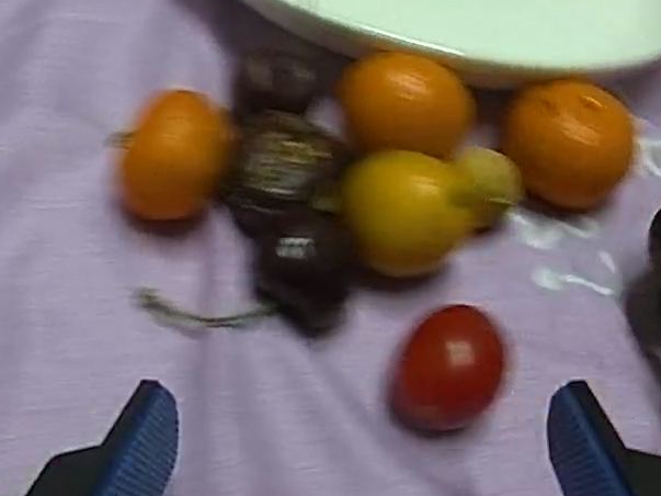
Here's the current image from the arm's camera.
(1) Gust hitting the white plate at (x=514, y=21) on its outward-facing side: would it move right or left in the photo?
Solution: left
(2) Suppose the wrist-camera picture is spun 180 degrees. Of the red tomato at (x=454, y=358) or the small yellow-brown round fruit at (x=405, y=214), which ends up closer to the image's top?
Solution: the red tomato
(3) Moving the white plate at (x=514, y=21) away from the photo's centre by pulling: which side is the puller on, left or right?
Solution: right
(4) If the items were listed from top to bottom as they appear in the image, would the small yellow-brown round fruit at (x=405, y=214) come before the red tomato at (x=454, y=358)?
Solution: yes
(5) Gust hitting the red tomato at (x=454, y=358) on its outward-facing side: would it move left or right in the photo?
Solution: left
